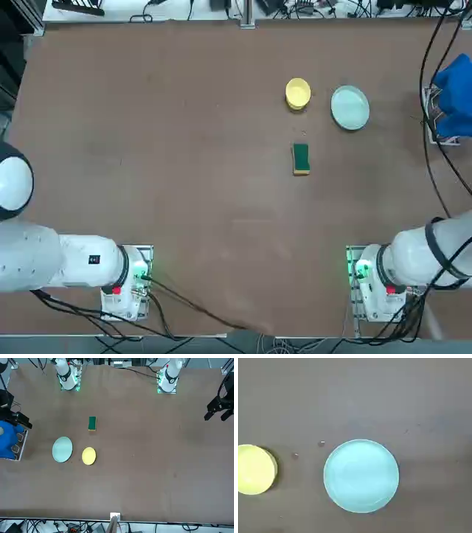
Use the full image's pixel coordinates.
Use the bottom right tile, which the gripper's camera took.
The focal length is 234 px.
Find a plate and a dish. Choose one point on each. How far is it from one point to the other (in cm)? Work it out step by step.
Plate: at (361, 475), depth ≈ 58.4 cm
Dish: at (249, 469), depth ≈ 57.3 cm
Difference across the image ≈ 27.5 cm
Depth difference = 58.4 - 57.3 = 1.1 cm
Total distance = √(difference across the image² + depth difference²) = √(27.5² + 1.1²) = 27.5 cm
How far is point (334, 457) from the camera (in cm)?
56.7
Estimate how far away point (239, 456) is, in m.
0.559
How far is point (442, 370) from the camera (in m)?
0.544
